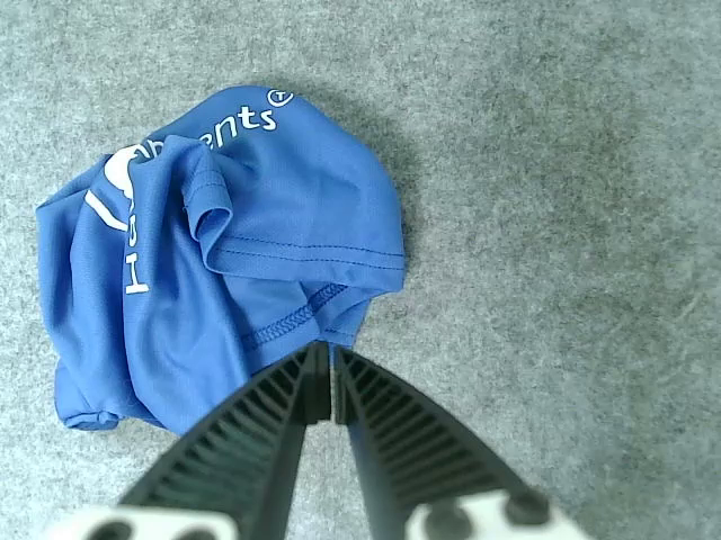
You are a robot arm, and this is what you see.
From where this photo was taken, how far away is the spot at (373, 145) in cm? Answer in a sentence.
Answer: It's about 26.5 centimeters away.
Determine whether the blue shirt at (224, 259) or the spot at (563, 313) is closer to the camera. Answer in a sentence.
Answer: The blue shirt at (224, 259) is closer.
What's the range from the camera to the spot at (85, 291) in cm? Answer in a sentence.
Answer: That's 24.3 centimeters.
